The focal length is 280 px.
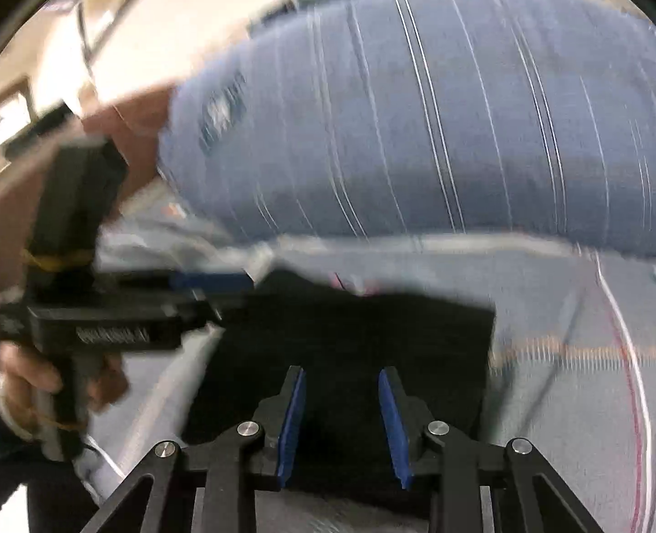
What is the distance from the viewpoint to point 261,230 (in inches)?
20.74

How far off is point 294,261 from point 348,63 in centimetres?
32.7

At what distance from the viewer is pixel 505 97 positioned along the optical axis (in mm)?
266

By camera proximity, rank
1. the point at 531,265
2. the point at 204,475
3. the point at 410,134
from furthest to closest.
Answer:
the point at 410,134, the point at 531,265, the point at 204,475

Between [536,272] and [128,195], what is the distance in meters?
0.875

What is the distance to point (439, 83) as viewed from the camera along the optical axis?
0.304 meters

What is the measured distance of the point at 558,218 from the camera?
279mm

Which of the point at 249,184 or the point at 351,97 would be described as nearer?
the point at 351,97

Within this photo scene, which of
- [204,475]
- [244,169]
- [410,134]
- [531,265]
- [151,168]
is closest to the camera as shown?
[204,475]

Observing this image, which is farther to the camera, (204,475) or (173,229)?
(173,229)

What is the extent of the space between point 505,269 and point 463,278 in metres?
0.052

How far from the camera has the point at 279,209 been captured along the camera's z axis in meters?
0.486

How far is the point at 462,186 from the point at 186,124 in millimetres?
604

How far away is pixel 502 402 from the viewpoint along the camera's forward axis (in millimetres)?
136

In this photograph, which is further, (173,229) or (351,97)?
(173,229)

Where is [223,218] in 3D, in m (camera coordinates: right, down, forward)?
(-0.218, -0.104, 0.557)

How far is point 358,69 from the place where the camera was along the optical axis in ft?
1.145

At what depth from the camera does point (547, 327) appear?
169 millimetres

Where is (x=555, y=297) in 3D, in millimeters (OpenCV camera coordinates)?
(206, 21, 193)

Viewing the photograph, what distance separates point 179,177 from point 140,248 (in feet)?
0.787

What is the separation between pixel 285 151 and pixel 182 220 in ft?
0.882

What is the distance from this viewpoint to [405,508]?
0.109 metres

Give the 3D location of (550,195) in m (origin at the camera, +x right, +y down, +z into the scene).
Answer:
(0.287, -0.105, 0.274)
